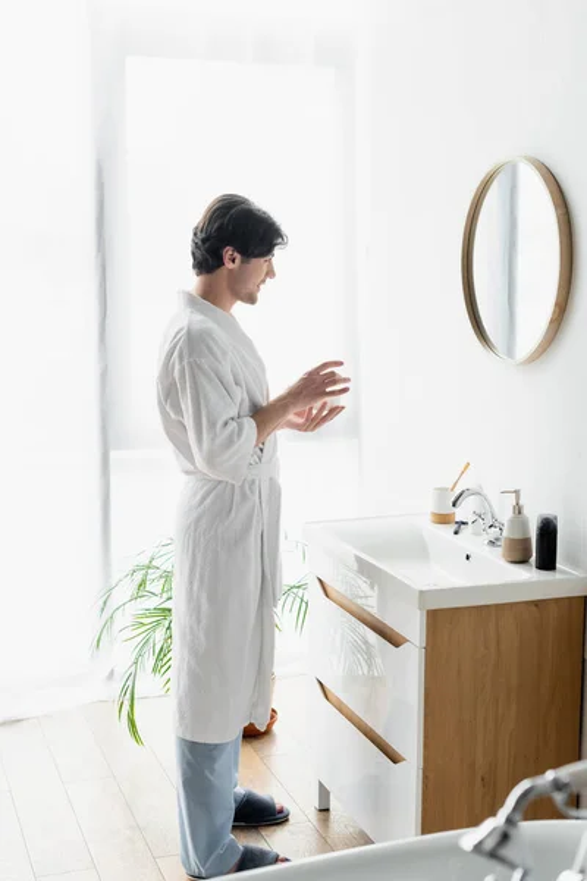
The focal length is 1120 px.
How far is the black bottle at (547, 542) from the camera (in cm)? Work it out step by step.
Edge pixels: (547, 514), (545, 571)
Physical size ~ 12.3 cm
Size in the image = sqrt((547 - 545)**2 + (571 - 514)**2) = 57 px
Distance = focal length * physical size / size in the image = 1120 * 12.3 / 57 = 241.7 cm
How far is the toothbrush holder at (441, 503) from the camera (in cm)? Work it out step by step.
Edge pixels: (442, 486), (442, 525)
Physical size ~ 10.0 cm
Size in the image = 525 - 486 = 39 px
Distance = focal length * physical size / size in the image = 1120 * 10.0 / 39 = 287.2 cm
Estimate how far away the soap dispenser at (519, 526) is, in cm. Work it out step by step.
Edge pixels: (517, 489), (517, 564)
Physical size ~ 16.5 cm
Size in the image = 564 - 489 = 75 px
Distance = focal length * physical size / size in the image = 1120 * 16.5 / 75 = 246.4 cm
